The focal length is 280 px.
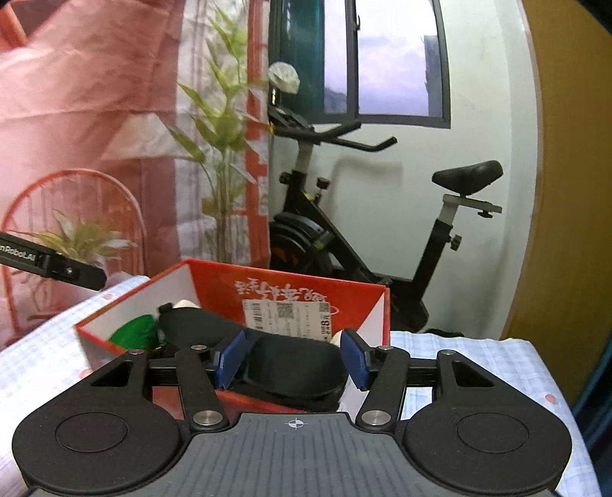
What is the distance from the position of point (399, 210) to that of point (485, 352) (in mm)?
860

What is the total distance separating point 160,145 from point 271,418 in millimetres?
780

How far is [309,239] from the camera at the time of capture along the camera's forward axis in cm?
109.9

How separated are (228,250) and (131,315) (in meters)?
0.65

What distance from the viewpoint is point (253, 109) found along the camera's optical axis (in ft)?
2.88

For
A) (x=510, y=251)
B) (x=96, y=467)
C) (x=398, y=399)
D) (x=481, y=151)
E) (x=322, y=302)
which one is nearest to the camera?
(x=96, y=467)

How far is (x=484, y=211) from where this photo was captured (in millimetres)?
736

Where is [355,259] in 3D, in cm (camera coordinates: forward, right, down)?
(103.5, 22.5, -2.8)

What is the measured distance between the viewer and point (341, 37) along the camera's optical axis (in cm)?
116.5

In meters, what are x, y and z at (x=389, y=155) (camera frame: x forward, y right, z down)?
(1.119, 0.413, -0.480)

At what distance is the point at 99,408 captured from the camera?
0.05 meters

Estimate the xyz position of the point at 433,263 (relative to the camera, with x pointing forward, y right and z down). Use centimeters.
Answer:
(86.1, 45.8, -1.1)

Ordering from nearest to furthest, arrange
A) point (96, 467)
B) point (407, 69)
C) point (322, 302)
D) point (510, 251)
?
point (96, 467), point (322, 302), point (510, 251), point (407, 69)

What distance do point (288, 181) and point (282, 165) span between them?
3.44 inches

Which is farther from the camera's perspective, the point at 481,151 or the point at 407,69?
the point at 407,69

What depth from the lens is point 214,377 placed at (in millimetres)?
89

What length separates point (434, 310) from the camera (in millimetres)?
1169

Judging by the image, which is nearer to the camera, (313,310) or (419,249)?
(313,310)

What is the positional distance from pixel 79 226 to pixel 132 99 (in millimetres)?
340

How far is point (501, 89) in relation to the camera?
0.73 meters

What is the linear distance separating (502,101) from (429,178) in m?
0.49

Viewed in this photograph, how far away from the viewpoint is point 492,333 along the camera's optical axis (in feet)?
2.65

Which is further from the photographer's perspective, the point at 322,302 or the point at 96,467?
the point at 322,302
